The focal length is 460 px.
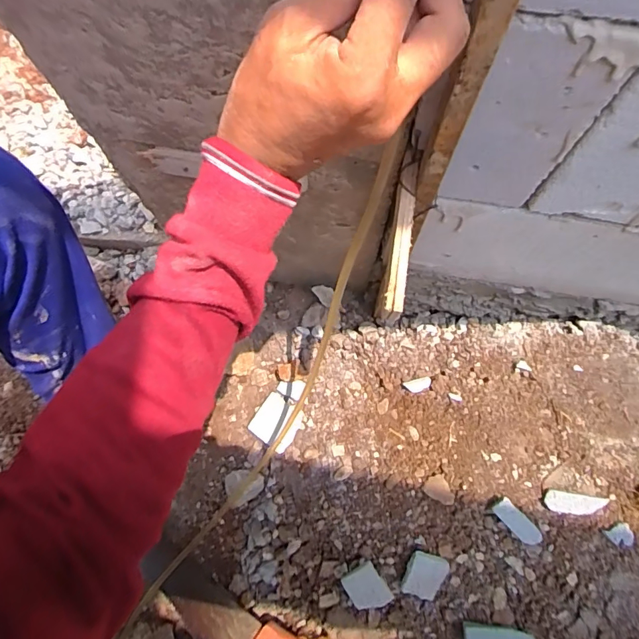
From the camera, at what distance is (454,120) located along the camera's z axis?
296 millimetres

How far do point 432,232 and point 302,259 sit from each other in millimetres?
228

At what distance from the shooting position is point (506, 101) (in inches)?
12.67

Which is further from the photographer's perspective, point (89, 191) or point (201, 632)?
point (89, 191)

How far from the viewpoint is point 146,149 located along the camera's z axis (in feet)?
1.476

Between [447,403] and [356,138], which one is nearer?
[356,138]

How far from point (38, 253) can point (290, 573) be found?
551 mm

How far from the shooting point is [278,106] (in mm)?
215

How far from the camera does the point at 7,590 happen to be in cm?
22.8

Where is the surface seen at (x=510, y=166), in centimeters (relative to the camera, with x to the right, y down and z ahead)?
(16.3, -13.2, 39.2)

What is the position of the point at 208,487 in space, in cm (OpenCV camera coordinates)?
(-18.0, 27.2, 74.1)

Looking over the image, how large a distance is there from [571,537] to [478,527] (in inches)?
4.54

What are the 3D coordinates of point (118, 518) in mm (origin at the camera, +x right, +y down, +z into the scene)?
(-110, 109, 251)

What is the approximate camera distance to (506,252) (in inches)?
21.76

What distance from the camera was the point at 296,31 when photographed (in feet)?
0.691

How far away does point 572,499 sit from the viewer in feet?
1.967

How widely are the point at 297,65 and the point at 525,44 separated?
0.523 feet

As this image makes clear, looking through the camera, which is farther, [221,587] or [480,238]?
[221,587]

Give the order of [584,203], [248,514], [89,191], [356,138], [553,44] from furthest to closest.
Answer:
[89,191] > [248,514] > [584,203] > [553,44] > [356,138]

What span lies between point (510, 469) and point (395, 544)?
0.194m

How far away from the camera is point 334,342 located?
766 millimetres

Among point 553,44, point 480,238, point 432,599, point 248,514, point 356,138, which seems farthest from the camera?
point 248,514

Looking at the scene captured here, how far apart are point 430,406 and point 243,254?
539mm
